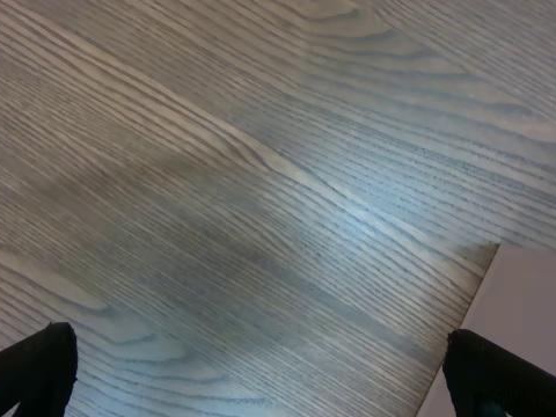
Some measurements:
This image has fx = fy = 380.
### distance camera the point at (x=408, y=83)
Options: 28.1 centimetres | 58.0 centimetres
28.1 centimetres

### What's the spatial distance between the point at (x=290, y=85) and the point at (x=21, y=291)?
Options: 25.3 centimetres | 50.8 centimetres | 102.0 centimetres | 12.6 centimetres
25.3 centimetres

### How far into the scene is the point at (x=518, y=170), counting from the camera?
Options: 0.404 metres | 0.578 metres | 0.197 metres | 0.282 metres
0.282 metres

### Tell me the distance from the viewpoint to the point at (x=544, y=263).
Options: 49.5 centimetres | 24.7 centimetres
24.7 centimetres

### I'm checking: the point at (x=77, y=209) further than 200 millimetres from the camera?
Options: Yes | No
Yes

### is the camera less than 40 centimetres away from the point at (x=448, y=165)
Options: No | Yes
Yes

